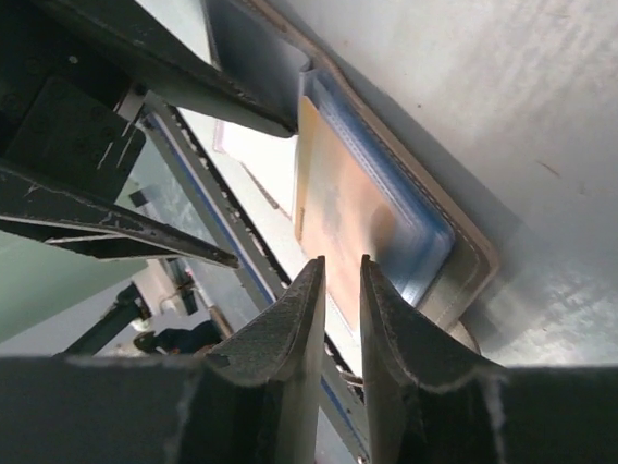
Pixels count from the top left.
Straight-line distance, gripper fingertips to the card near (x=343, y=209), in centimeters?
2.3

